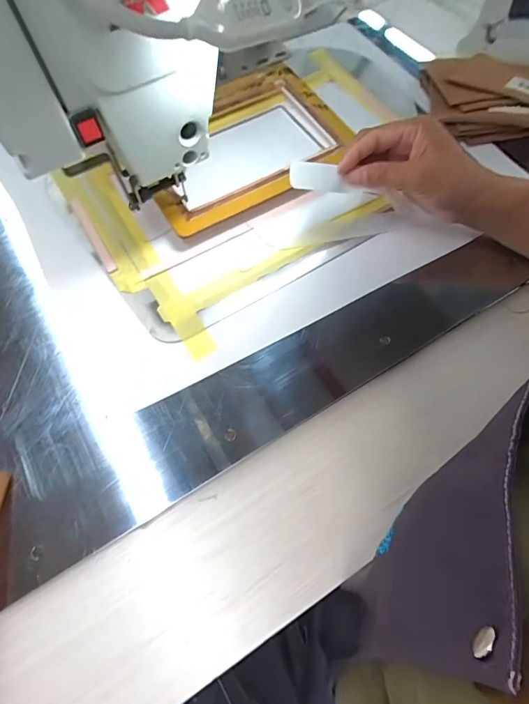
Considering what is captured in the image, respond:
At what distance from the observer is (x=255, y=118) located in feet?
1.54

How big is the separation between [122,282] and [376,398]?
0.847 ft

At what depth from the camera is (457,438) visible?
1.034 ft

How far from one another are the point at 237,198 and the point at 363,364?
0.21 meters

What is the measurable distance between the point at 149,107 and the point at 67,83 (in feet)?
0.17

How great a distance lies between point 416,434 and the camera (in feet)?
1.06

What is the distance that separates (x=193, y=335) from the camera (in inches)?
13.77

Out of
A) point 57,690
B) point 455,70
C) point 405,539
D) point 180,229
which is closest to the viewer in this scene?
point 405,539

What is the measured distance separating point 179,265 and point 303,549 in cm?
27.4

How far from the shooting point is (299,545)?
0.29 meters

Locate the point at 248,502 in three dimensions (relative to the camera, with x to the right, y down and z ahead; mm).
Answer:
(-12, 117, 303)

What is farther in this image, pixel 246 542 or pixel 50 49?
pixel 246 542

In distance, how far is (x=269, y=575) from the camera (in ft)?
0.94

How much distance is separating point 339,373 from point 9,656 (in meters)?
0.32

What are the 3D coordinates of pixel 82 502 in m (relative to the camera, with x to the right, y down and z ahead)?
(-0.138, 0.115, 0.295)

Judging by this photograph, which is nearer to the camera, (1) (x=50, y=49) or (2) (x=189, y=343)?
(1) (x=50, y=49)

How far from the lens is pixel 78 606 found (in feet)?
0.90

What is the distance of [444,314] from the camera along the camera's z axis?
0.37m

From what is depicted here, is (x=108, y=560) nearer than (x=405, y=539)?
No

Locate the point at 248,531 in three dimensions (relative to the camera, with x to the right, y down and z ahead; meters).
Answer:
(-0.013, 0.137, 0.297)

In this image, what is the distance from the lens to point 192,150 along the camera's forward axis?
31.8 centimetres

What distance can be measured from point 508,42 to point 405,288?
1.272 feet

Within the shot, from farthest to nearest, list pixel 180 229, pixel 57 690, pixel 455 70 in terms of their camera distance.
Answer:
1. pixel 455 70
2. pixel 180 229
3. pixel 57 690
